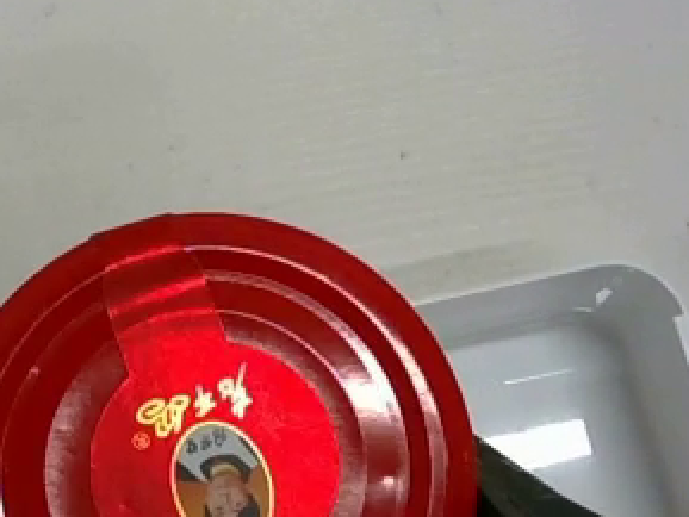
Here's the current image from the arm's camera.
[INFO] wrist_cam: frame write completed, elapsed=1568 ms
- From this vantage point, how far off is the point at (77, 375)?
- The depth is 10.5 cm.
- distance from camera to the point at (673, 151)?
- Depth: 32.0 cm.
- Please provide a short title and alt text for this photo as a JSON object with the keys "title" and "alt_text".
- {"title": "Red Lid Beside a Pale Tray", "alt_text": "A round, glossy red lid with gold characters and an oval portrait, next to a pale grey tray on a light surface."}
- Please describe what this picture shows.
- The picture shows a close view of a shiny red round lid bearing gold characters and an oval portrait, with a pale grey tray beside it on an off-white surface.
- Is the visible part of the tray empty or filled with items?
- It appears empty.
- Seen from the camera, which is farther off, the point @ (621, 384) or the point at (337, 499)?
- The point @ (621, 384) is the farther one.
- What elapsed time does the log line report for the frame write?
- The log line reports an elapsed time of 1568 ms.
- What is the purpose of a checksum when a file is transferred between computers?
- A checksum is used to verify that the file was not altered or corrupted during the transfer.
